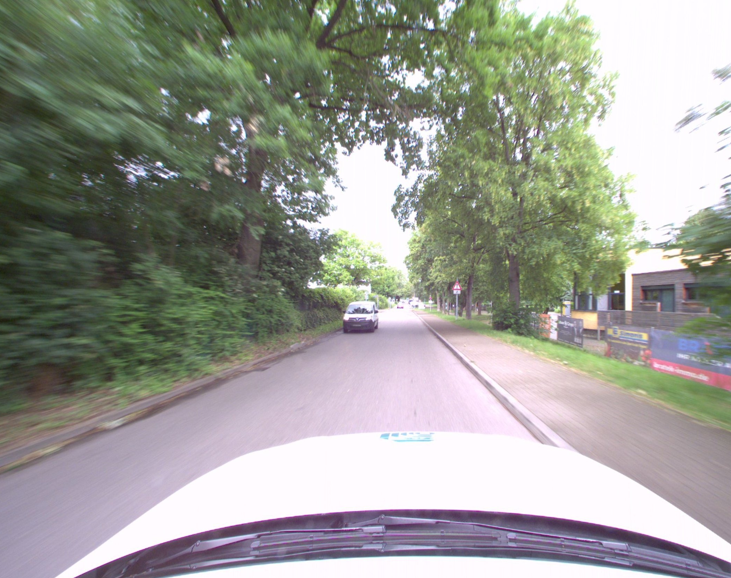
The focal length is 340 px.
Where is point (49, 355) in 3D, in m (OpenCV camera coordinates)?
(-4.10, 0.88, 4.90)

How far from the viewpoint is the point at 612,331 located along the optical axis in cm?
1644

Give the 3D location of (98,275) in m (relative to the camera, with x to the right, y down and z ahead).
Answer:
(-3.95, -0.18, 5.55)

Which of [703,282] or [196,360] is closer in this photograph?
[703,282]

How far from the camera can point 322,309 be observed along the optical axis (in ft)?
69.5

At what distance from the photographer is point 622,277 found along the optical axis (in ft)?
43.9

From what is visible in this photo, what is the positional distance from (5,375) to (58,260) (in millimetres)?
1541

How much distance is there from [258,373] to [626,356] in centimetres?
1712

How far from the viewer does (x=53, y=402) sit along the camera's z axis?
502 cm

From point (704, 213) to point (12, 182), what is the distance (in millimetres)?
8249

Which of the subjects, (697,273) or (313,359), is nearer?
(697,273)

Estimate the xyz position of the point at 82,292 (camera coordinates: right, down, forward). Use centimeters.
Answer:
(-384, 7, 512)

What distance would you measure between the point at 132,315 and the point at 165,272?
1.25 metres

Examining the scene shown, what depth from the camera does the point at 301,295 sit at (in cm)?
1494

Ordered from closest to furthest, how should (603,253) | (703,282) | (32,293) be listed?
1. (703,282)
2. (32,293)
3. (603,253)

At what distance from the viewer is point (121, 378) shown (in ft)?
20.6

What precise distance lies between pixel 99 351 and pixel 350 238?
50451 millimetres

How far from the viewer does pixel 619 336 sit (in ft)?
52.2

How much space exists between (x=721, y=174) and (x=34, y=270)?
7514mm

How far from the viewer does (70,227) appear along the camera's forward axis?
661 centimetres

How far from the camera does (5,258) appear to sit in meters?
4.20

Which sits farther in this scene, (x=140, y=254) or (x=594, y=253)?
(x=594, y=253)

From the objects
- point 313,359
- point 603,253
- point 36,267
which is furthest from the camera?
point 603,253
